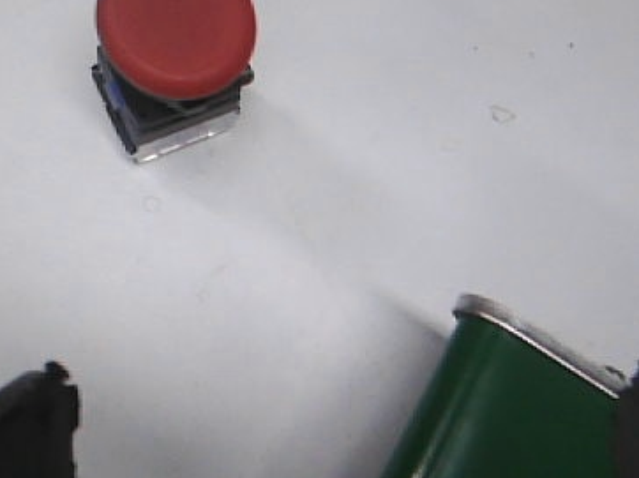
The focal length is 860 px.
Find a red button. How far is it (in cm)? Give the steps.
Location: (177, 20)
Opposite edges: (97, 22), (255, 22)
Apparent span = 255 − 97 = 158 px
Physical span ≈ 3.7 cm
Distance from the camera = focal length × physical span ÷ apparent span = 860 × 3.7 ÷ 158 = 20.1 cm
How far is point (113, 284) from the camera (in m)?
0.266
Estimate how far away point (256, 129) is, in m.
0.286
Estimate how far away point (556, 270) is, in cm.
30.4
